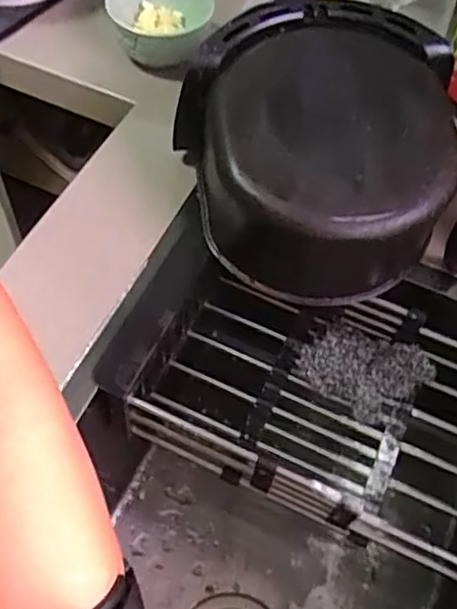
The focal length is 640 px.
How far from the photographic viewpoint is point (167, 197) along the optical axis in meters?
0.689

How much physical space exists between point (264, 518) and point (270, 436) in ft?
0.432

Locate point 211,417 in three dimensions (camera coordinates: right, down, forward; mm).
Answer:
(-15, 99, 562)

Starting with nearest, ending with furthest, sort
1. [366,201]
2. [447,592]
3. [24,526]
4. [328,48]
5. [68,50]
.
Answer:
1. [24,526]
2. [366,201]
3. [328,48]
4. [447,592]
5. [68,50]

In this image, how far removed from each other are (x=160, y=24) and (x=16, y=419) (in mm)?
545

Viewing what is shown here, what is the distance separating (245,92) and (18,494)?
1.231 ft

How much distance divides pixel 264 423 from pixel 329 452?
6.0 cm

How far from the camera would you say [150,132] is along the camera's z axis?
67.1 cm

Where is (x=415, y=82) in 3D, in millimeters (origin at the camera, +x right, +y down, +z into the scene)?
(152, -180, 521)

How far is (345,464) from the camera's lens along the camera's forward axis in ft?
1.789

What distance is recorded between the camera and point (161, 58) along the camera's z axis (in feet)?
2.129

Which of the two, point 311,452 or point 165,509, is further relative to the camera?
point 165,509

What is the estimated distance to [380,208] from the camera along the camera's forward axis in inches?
18.38

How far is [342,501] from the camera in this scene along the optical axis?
46.4cm

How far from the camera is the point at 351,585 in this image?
0.608 meters

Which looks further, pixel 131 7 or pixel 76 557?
pixel 131 7

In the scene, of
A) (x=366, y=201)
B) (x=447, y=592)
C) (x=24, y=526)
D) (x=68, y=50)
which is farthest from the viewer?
(x=68, y=50)

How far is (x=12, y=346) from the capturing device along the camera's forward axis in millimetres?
242

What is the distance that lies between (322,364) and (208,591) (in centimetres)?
24.1

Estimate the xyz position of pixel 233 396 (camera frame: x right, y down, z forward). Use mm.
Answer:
(5, 83, 574)

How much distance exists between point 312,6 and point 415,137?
0.144 metres

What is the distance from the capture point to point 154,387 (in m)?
0.572
